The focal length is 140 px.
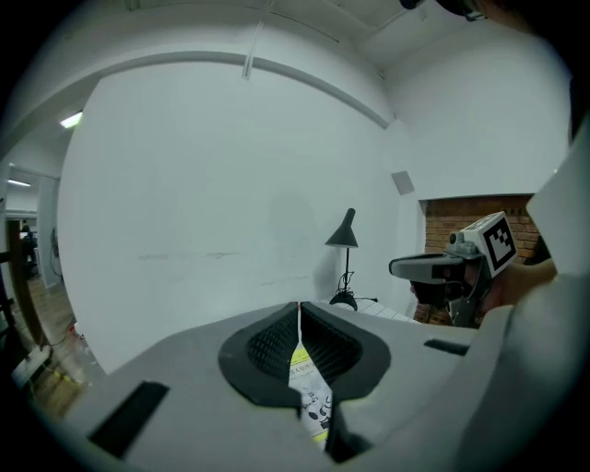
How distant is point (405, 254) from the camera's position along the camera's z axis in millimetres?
1099

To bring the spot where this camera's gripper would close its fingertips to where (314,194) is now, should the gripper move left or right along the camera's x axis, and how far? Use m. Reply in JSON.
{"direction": "right", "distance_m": 0.094}

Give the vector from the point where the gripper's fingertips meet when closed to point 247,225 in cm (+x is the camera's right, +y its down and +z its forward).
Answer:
(-21.6, -9.5, 47.5)

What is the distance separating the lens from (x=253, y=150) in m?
0.57

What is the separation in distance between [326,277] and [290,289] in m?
0.23

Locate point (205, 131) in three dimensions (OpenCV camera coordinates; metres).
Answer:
(-0.401, -0.461, 0.468)

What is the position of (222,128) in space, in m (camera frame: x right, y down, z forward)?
(-0.331, -0.485, 0.499)

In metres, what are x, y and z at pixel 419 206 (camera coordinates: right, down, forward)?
(1.151, -0.261, 1.026)

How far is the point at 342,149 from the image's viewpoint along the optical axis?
79.1cm

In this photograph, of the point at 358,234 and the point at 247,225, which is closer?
the point at 247,225

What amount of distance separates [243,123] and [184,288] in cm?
78.8

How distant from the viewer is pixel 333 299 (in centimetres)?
70.3

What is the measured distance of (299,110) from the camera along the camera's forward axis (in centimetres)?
64.8

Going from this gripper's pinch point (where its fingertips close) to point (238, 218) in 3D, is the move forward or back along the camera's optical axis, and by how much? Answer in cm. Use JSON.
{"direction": "forward", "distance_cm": 45.7}

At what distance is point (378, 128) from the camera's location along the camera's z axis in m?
0.98

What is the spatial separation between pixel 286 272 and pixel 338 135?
90.8 cm

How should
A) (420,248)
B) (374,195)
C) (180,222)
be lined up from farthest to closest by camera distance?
(420,248) → (374,195) → (180,222)

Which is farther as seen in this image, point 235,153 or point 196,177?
point 235,153

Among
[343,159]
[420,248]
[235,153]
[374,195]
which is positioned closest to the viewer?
[235,153]

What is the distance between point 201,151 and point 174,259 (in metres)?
0.47

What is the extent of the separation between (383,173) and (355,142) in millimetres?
364

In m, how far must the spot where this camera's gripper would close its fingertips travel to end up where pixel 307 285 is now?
0.65

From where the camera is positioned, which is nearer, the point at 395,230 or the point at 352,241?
the point at 352,241

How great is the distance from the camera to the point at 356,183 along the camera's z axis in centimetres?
85.0

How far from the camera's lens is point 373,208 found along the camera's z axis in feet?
3.08

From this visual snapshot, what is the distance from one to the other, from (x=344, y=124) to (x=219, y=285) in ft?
4.01

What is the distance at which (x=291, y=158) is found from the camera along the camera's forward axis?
0.65 m
